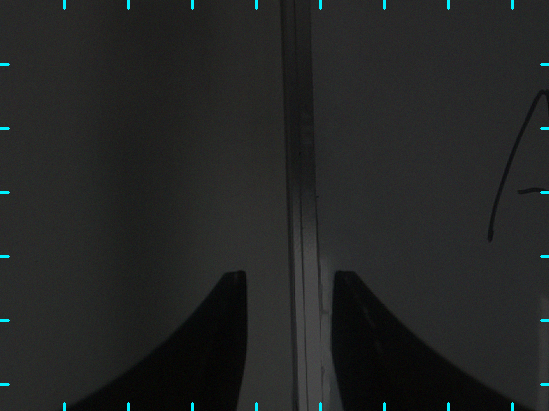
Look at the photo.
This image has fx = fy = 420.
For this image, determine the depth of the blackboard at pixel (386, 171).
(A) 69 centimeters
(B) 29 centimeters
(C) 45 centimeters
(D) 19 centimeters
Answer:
B
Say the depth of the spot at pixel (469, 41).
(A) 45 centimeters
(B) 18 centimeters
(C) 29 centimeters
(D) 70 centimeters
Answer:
C
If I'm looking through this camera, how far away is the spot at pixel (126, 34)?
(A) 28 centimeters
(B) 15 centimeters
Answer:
A
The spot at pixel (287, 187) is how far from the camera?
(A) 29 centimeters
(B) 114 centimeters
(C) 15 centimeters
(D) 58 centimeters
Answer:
A
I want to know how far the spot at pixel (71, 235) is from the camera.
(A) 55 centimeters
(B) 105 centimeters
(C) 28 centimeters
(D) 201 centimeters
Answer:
C
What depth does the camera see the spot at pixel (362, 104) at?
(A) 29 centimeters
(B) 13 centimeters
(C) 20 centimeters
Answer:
A
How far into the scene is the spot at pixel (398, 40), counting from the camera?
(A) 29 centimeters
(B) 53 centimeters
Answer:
A
